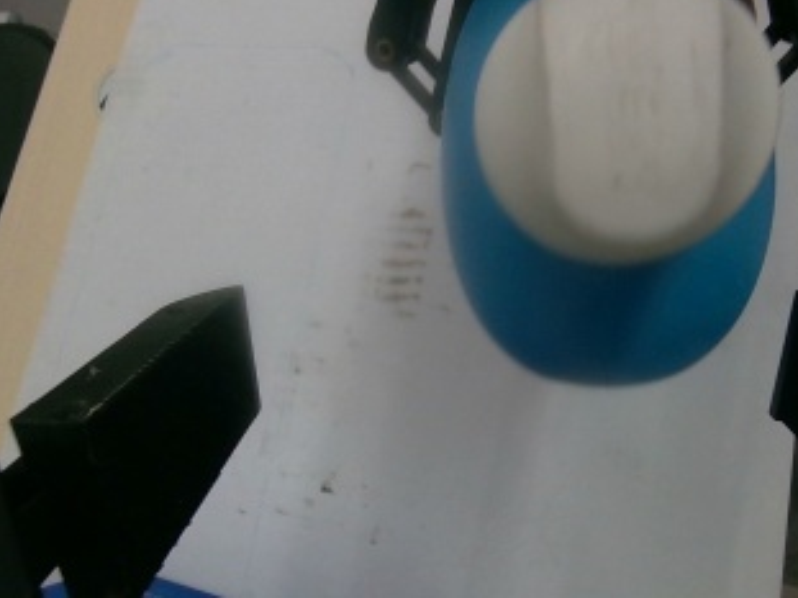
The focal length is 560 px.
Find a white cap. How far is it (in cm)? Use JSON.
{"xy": [627, 91], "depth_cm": 5.7}
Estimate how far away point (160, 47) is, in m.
0.434
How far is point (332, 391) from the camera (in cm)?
35.0
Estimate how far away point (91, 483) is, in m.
0.059
